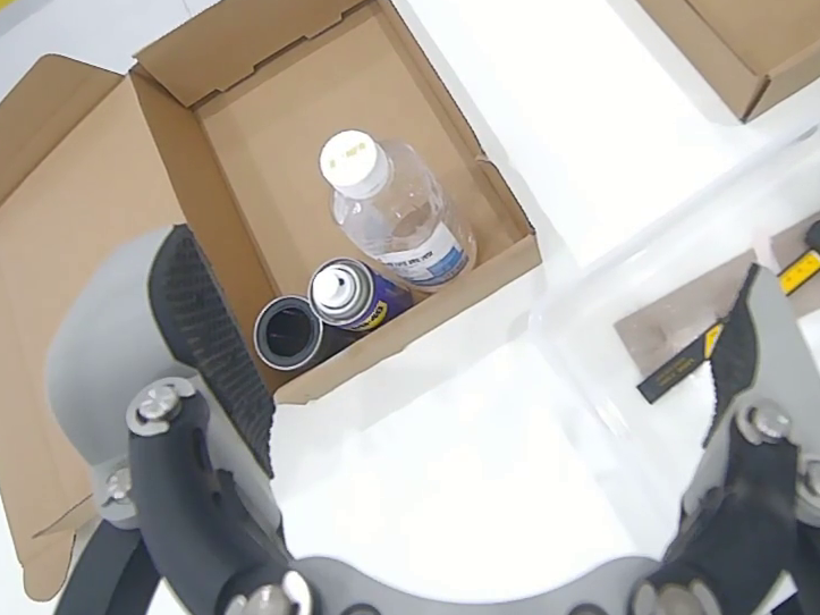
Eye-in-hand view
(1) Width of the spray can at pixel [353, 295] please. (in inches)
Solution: 1.6 in
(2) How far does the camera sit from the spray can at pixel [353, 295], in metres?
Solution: 0.331 m
